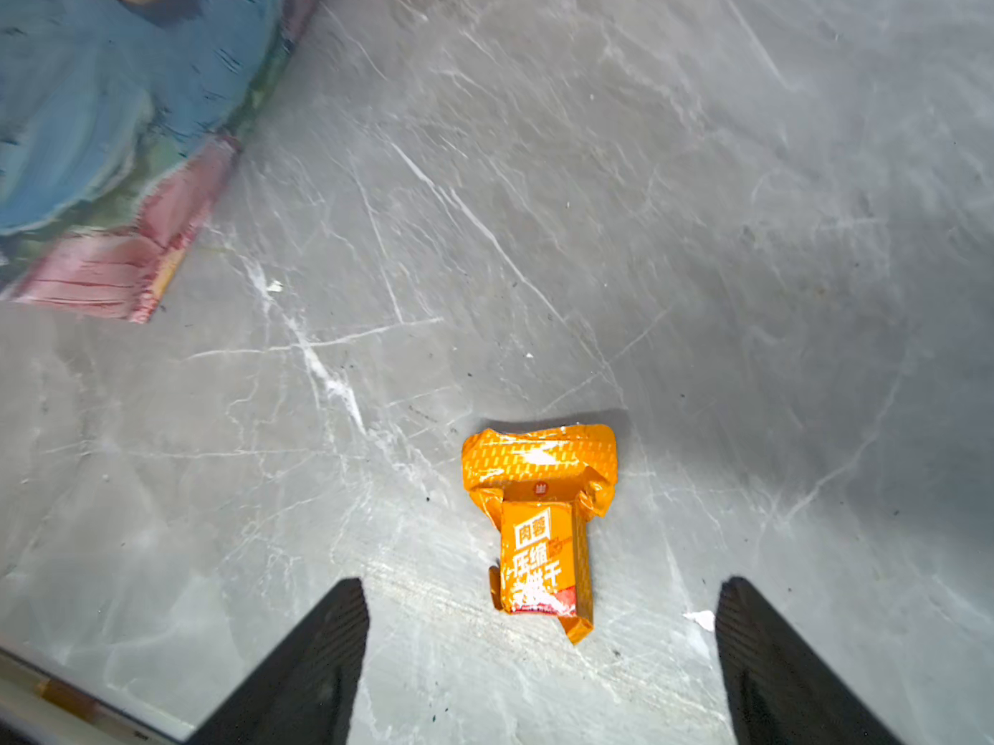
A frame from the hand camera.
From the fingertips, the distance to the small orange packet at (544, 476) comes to 0.112 meters.
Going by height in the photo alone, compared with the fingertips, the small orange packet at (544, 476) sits higher.
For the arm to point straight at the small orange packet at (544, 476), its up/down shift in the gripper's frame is 0.056 meters down.
